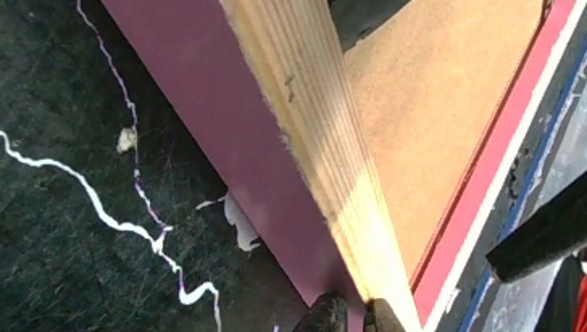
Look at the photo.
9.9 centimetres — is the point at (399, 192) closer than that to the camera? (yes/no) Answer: no
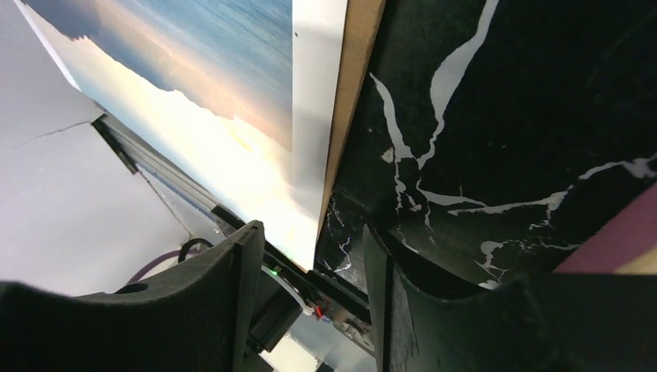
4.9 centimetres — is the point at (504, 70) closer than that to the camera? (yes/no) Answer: no
